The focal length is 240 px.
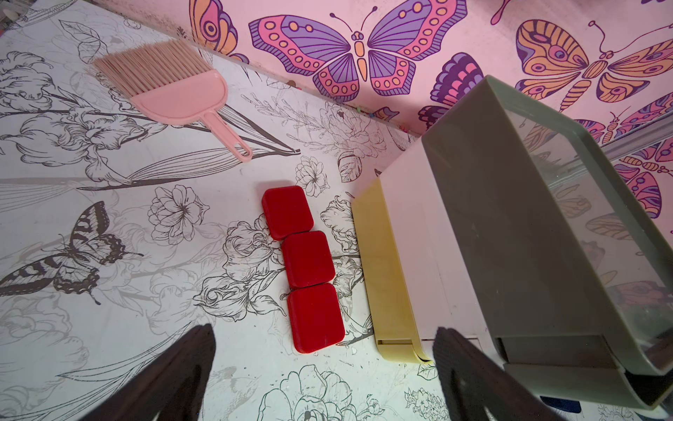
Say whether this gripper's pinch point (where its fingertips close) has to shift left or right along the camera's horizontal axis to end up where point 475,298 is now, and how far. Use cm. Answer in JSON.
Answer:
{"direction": "right", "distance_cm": 11.4}

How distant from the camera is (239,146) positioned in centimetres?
31.8

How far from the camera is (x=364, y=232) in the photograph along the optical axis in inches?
12.53

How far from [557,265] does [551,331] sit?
1.44 inches

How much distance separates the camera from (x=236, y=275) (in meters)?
0.253

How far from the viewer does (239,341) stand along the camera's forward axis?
230mm

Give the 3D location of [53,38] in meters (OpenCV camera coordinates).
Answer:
(-0.314, -0.182, 0.272)

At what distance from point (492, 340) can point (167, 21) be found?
540 mm

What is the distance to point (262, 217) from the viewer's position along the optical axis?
0.959 feet

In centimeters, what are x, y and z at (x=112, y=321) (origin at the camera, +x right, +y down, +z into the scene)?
(-17.8, 9.0, 19.8)

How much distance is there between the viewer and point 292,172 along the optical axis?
13.31 inches

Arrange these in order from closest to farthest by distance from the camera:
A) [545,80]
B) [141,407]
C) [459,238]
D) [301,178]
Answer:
1. [141,407]
2. [459,238]
3. [301,178]
4. [545,80]

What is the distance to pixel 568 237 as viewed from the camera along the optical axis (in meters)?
0.134

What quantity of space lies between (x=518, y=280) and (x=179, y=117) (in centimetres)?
36.7

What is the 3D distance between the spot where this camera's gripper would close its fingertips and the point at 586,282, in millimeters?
144

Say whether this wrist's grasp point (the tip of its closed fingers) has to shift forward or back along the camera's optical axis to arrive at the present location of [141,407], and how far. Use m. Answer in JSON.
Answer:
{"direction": "back", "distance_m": 0.039}

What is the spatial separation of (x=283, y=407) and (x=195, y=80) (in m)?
0.376

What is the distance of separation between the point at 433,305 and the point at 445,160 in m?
0.122

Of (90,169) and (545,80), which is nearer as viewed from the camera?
(90,169)

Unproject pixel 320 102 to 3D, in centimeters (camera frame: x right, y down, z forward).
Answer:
(-1.0, -17.5, 42.5)

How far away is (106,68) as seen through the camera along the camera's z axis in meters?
0.277

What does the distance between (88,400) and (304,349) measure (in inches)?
6.57

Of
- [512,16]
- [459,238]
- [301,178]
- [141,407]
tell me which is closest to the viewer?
[141,407]

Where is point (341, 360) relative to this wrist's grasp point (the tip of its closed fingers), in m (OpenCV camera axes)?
(0.017, 0.110, 0.167)

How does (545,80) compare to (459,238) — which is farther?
(545,80)

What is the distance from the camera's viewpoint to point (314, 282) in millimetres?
264

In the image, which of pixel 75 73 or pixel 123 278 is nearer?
pixel 123 278
